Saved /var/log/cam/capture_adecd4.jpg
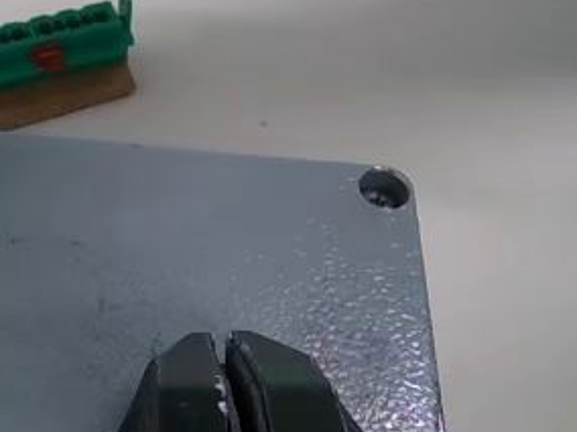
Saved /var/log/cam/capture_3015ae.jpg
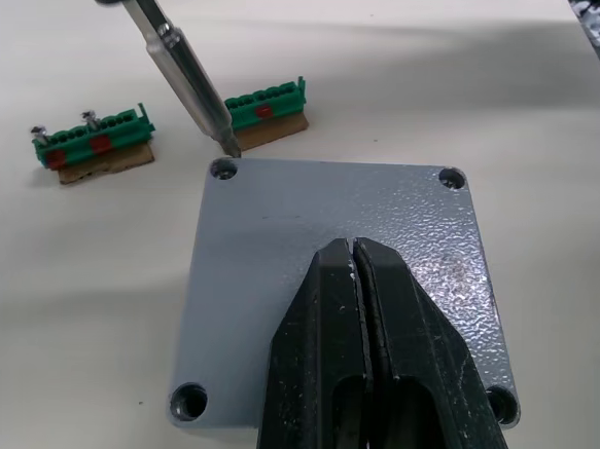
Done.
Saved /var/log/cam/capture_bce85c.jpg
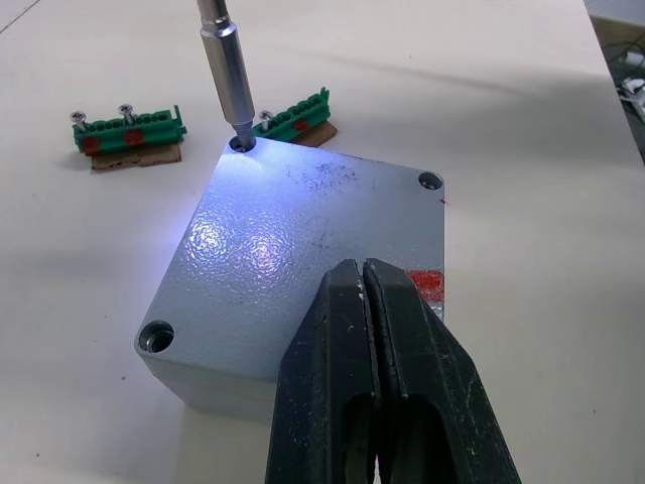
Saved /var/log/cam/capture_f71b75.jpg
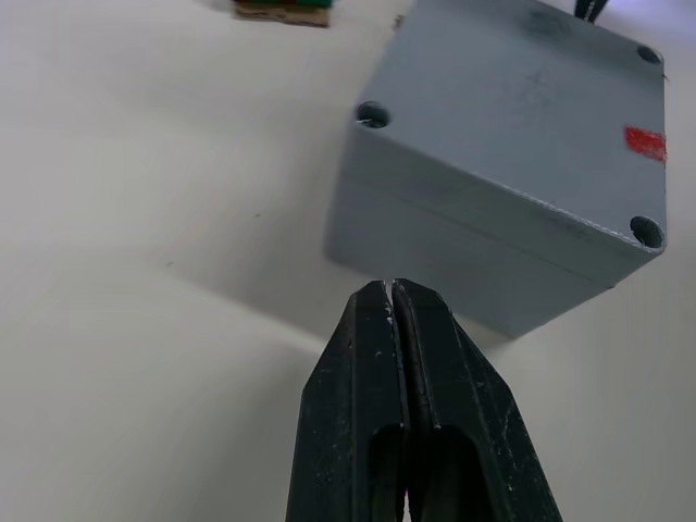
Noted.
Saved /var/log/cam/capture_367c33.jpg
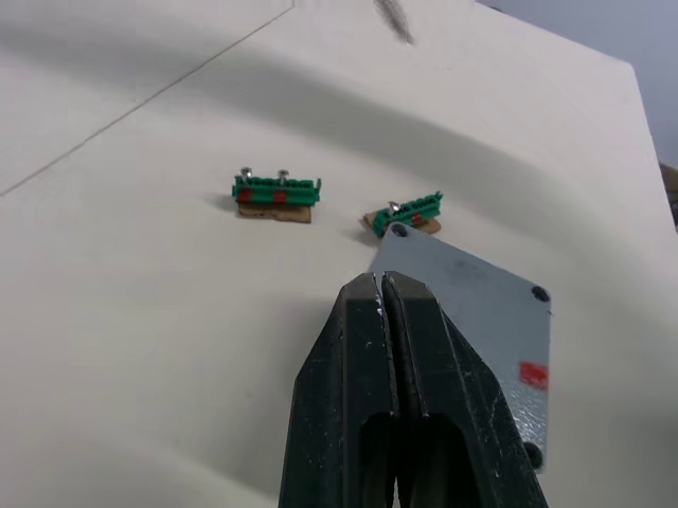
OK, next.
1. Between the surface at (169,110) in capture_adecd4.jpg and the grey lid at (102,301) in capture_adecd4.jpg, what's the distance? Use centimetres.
Roughly 9.7 centimeters
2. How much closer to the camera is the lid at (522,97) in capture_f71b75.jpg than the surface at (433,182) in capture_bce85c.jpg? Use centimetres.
2.5 centimeters
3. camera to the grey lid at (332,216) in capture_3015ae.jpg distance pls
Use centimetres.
Roughly 10.5 centimeters
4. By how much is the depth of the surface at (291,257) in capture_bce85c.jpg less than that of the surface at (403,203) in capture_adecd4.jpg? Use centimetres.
2.0 centimeters
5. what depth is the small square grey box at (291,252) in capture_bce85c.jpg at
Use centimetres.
Roughly 10.8 centimeters
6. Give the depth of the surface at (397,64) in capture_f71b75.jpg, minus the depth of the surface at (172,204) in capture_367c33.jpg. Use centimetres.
-11.2 centimeters
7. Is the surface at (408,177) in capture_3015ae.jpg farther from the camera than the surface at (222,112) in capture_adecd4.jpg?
No
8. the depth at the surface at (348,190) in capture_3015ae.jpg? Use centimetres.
Roughly 10.9 centimeters
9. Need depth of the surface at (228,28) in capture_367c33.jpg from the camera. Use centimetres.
Roughly 34.6 centimeters
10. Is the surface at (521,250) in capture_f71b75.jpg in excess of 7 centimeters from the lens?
Yes
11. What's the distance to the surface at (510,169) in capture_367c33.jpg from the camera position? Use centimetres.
Roughly 30.4 centimeters
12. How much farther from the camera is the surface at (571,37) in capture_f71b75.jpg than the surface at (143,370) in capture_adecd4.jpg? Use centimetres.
2.6 centimeters
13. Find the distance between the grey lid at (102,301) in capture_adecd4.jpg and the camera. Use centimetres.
Roughly 10.3 centimeters
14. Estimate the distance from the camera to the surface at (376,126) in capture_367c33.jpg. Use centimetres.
Roughly 30.0 centimeters
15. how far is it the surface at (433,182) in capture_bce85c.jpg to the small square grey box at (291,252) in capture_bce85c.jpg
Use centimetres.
Roughly 5.5 centimeters
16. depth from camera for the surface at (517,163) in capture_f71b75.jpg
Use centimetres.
Roughly 9.2 centimeters
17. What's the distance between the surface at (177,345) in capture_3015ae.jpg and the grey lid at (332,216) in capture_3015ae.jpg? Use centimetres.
Roughly 4.8 centimeters
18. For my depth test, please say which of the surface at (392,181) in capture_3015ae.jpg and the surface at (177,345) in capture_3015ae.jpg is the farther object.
The surface at (392,181) in capture_3015ae.jpg
